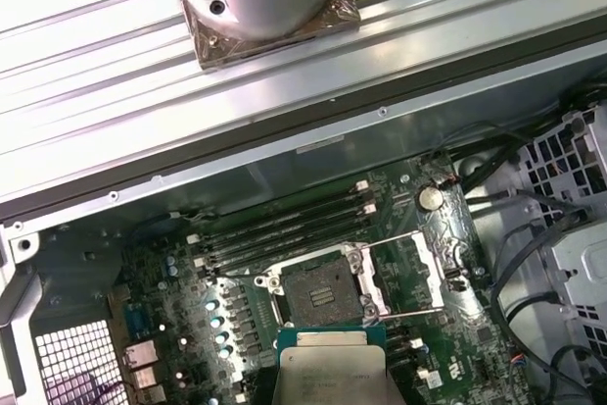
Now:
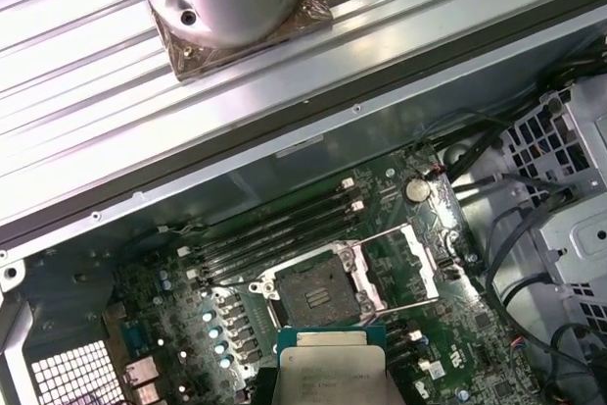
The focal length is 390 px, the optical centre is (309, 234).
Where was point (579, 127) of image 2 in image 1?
[600, 150]
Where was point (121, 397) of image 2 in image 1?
[119, 378]
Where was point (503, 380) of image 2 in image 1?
[500, 396]
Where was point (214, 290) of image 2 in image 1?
[220, 280]
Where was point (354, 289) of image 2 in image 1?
[359, 292]
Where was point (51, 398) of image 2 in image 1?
[52, 373]
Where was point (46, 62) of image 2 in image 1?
[72, 39]
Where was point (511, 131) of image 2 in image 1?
[530, 148]
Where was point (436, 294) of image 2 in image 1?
[441, 304]
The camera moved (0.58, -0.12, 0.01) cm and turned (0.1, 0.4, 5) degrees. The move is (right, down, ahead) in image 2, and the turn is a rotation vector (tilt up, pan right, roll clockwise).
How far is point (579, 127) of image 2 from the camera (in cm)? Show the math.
Match in image 1: (600, 150)
Lens distortion: small
Corrected for the turn = (600, 150) rotated by (-0.1, -0.4, -5) degrees = (587, 126)
Parallax in x = 587 - 579 = 8 px, too small to triangulate
Depth by eye ~ 25.6 cm
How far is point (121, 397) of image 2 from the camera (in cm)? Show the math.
Match in image 1: (119, 378)
Lens distortion: small
Corrected for the turn = (119, 378) rotated by (-0.1, -0.4, -5) degrees = (129, 395)
Parallax in x = 129 - 121 = 8 px, too small to triangulate
Depth by eye ~ 28.9 cm
